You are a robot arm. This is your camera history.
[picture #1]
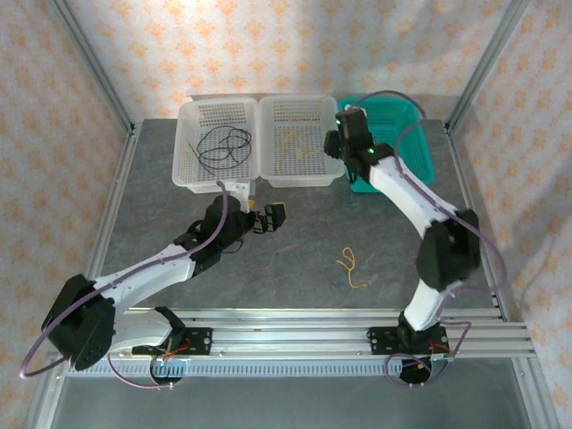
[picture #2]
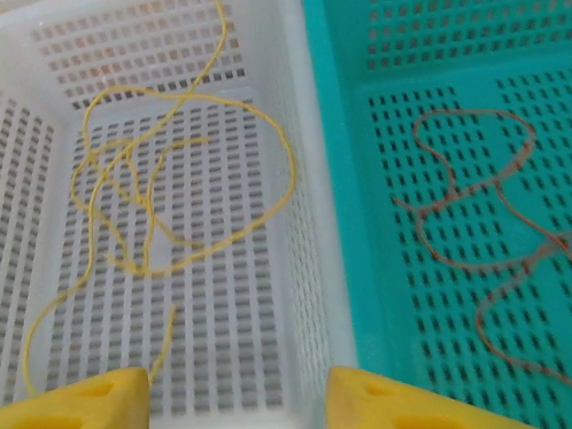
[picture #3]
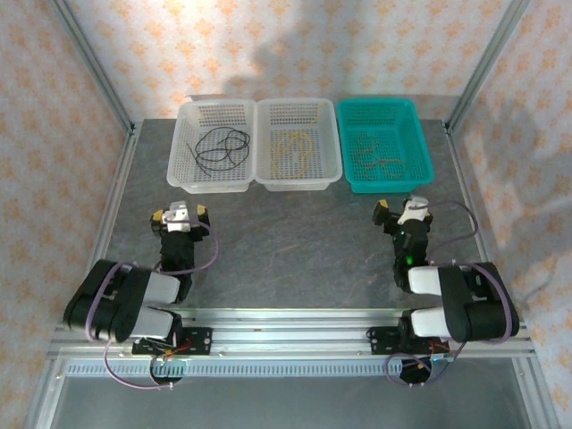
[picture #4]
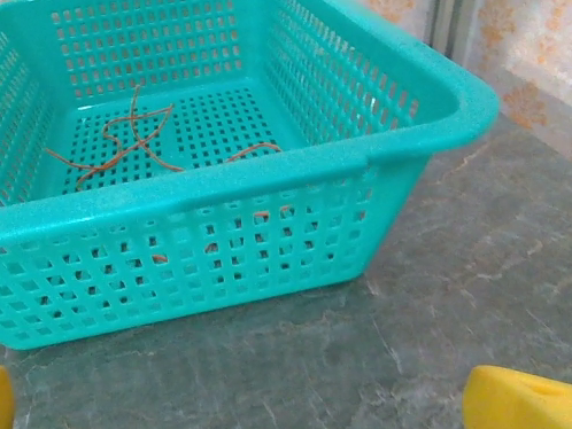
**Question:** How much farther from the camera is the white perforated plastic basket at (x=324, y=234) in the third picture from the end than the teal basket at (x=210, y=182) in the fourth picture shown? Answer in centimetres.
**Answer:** 7.9

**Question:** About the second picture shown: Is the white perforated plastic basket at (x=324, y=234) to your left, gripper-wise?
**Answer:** No

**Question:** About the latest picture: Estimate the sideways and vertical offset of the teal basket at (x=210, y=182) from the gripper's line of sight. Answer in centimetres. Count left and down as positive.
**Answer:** [+0.9, -2.1]

